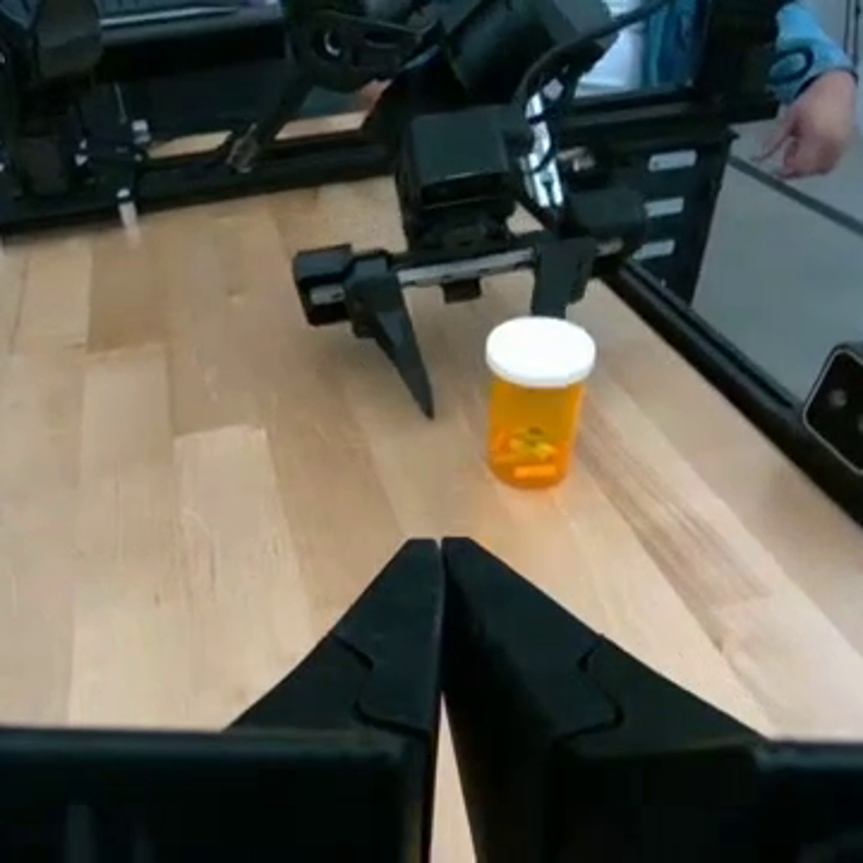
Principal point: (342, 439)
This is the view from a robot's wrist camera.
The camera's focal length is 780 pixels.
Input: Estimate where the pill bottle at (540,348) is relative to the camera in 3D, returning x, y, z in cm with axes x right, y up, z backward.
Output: (8.4, 3.9, -32.9)
